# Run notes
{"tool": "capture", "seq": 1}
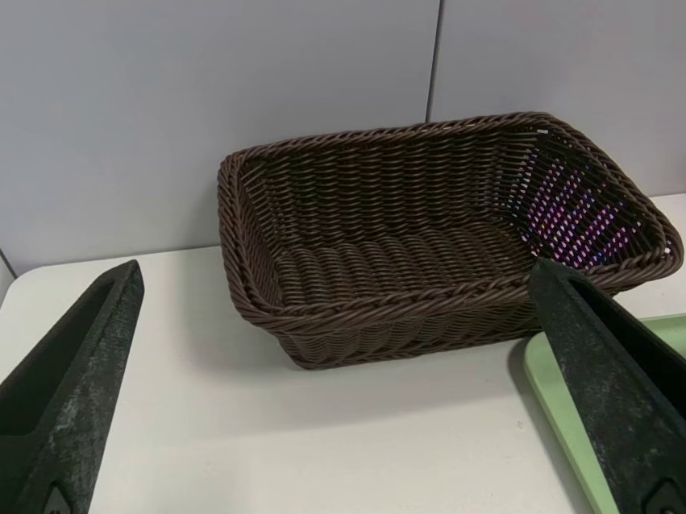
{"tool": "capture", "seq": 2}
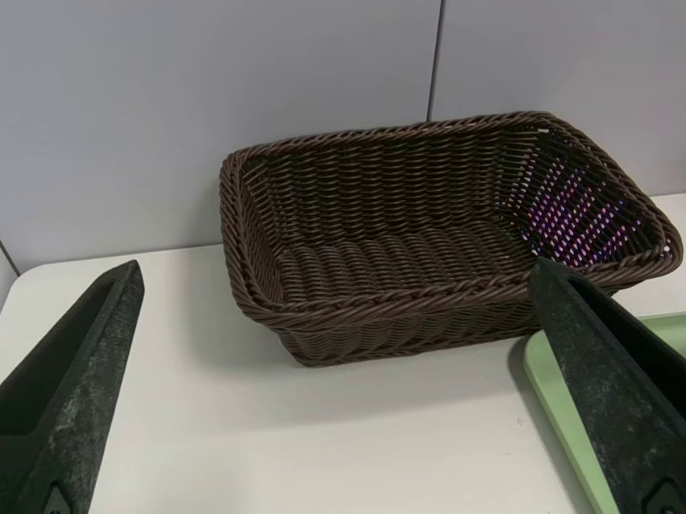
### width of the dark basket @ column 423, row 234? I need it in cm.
~18.9cm

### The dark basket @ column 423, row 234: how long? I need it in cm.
~29.7cm

